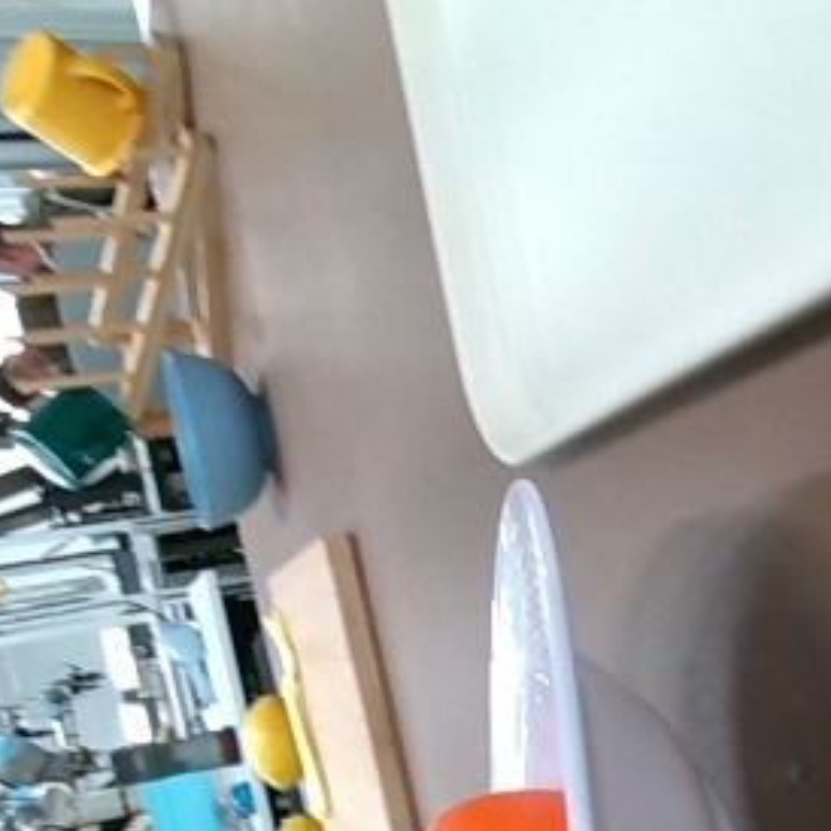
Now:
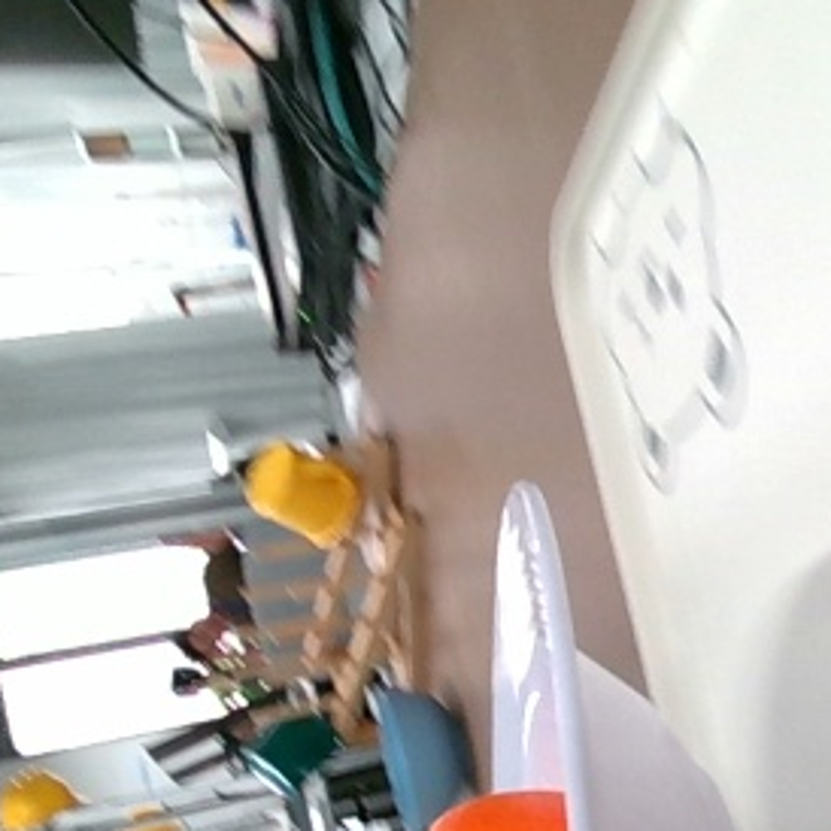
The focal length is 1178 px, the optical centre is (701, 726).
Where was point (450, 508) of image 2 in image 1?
[239, 104]
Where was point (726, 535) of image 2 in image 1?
out of view
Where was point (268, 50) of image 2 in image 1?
out of view
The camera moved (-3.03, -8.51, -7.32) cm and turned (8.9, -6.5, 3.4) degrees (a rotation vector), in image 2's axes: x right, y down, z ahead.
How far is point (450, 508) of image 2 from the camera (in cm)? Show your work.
Match in image 1: (239, 104)
Lens distortion: too large to triangulate
Estimated depth ≈ 84.1 cm
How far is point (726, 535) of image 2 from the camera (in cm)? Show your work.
Match in image 1: out of view, so can't triangulate
Estimated depth ≈ 39.0 cm
